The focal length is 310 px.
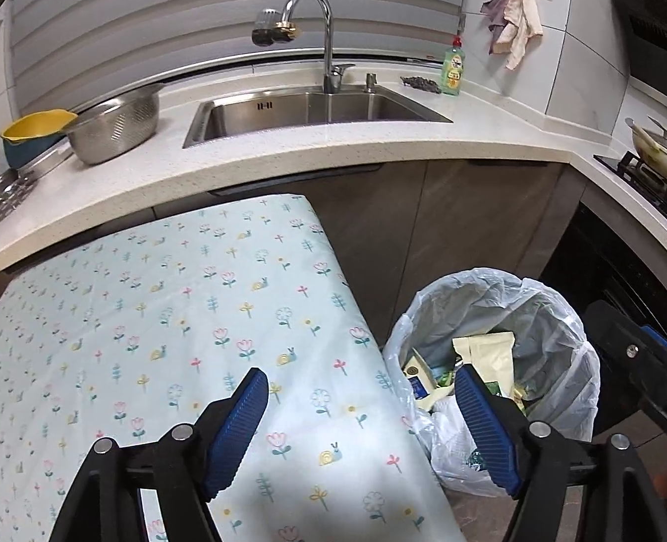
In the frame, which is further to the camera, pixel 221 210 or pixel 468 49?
pixel 468 49

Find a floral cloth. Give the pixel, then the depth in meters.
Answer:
[159, 337], 0.281 meters

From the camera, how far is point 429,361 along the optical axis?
1.438 ft

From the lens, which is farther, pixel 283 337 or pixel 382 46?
pixel 382 46

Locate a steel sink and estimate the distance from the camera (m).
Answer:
(308, 108), 0.841 m

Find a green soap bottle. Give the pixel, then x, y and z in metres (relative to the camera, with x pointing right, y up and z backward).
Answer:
(452, 66), at (0.376, 0.695, -0.798)

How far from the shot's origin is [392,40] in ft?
2.809

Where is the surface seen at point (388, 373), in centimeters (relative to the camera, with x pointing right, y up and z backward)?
(4.8, -9.2, -25.9)

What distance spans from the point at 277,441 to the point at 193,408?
82mm

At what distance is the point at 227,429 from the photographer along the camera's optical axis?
77 mm

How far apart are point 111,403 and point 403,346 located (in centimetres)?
30.6

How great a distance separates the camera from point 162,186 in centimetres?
40.4

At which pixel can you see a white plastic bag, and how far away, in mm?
[482, 279], 330 mm

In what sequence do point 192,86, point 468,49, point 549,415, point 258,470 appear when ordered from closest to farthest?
1. point 258,470
2. point 549,415
3. point 192,86
4. point 468,49

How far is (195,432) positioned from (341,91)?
3.140 ft

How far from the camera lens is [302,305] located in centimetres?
31.1

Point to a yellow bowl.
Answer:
(30, 130)

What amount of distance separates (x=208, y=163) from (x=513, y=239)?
0.861 metres

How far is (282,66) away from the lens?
0.813 metres

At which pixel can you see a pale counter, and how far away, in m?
(308, 158), 0.460 m

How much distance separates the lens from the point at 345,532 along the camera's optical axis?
6.26 inches

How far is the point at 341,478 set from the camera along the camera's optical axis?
190mm

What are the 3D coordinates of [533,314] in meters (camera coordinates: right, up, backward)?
(0.250, -0.052, -0.321)
